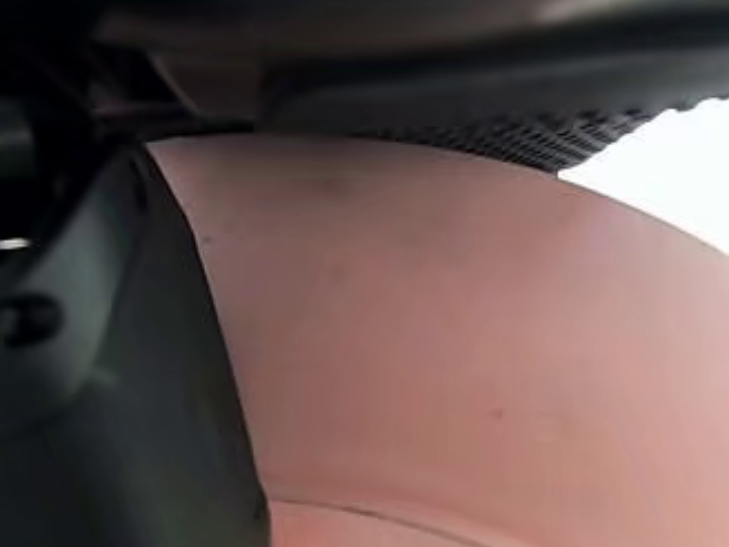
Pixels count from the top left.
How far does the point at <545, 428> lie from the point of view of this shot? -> The point at <545, 428> is at a depth of 82mm.
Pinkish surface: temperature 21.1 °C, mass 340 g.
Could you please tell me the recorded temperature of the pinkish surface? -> The recorded temperature of the pinkish surface is 21.1 °C.
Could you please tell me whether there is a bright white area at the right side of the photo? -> Yes, there is a bright white area at the upper right.
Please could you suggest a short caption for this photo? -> Close-up of a pinkish surface beside dark parts
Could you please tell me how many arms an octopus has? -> Eight arms
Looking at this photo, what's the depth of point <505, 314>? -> The range from the camera to point <505, 314> is 82mm.
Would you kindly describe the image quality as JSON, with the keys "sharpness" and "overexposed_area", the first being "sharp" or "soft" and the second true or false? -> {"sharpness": "soft", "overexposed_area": true}
